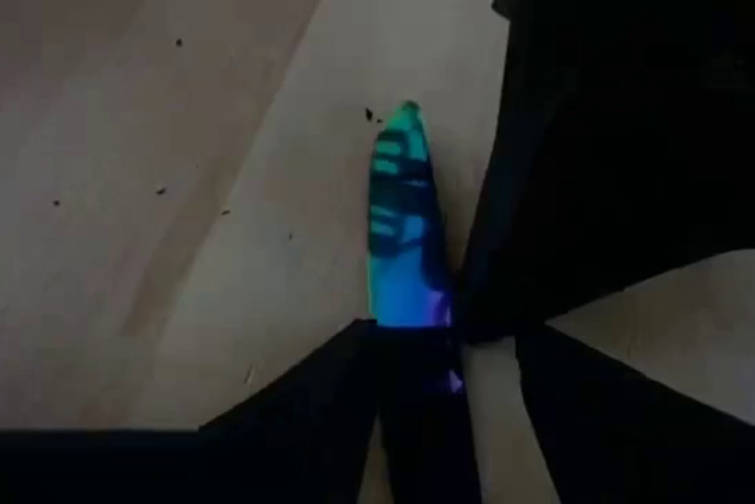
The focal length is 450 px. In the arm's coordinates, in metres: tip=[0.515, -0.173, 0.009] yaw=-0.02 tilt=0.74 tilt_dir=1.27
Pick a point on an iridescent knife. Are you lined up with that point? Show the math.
Iridescent knife: at (407, 230)
Going straight down, the gripper lands at: (445, 334)
Gap right in the image: about -0.013 m
Gap up in the image: about 0.020 m
Image right, in the arm's axes = (cos(yaw), sin(yaw)) = (cos(-0.02), sin(-0.02)) = (1.000, -0.020)
Image up, in the arm's axes = (-sin(yaw), cos(yaw)) = (0.020, 1.000)
Move = gap right * image right + gap up * image up = -0.013 * (1.000, -0.020) + 0.020 * (0.020, 1.000) = (-0.013, 0.020) m
New position = tip + move = (0.515, -0.173) + (-0.013, 0.020) = (0.502, -0.153) m
Length of the move = sqrt((-0.013)^2 + 0.020^2) = 0.024 m
Lined up (within 0.02 m)? 0.024 >= 0.02, so no
